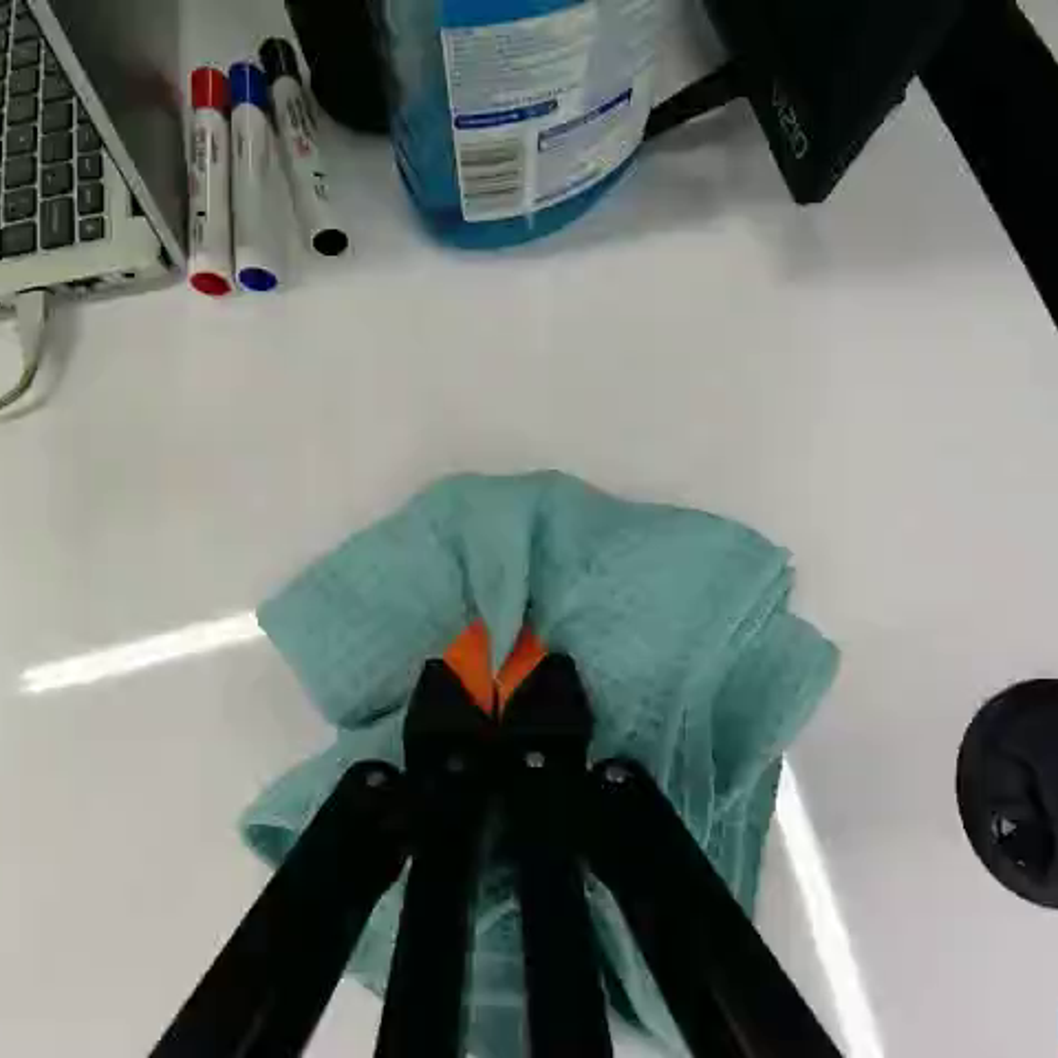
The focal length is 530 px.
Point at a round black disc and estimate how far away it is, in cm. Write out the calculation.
Location: (1056, 827)
Endpoints: (1055, 679), (1055, 909)
Size in pixels = 909 - 679 = 230 px
True size ≈ 9.0 cm
Distance = focal length × true size / size in pixels = 530 × 9.0 / 230 = 20.7 cm
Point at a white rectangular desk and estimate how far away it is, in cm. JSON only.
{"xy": [82, 530], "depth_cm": 22.8}
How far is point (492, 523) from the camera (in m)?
0.20
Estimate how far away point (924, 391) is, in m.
0.24
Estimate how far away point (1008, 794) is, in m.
0.21
